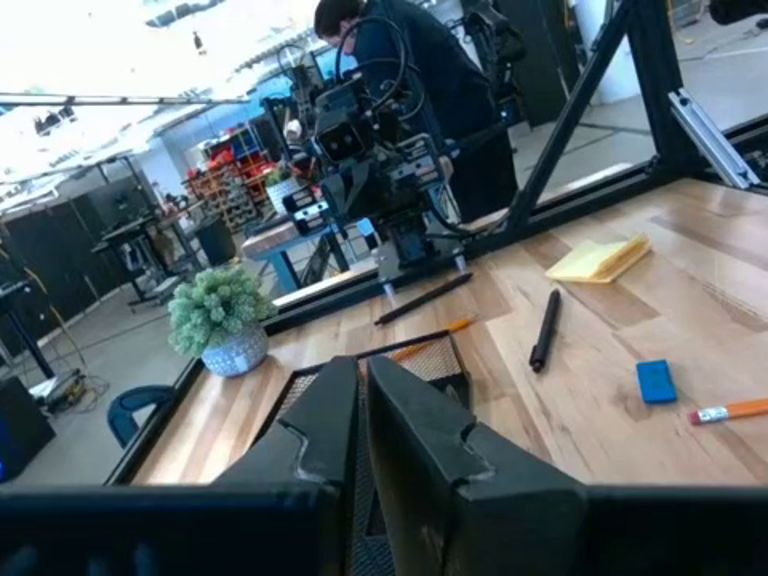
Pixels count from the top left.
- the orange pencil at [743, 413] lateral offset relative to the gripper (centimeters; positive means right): 24.6
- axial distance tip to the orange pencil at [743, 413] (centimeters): 17.3
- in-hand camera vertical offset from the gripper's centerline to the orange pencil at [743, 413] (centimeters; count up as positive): -12.1
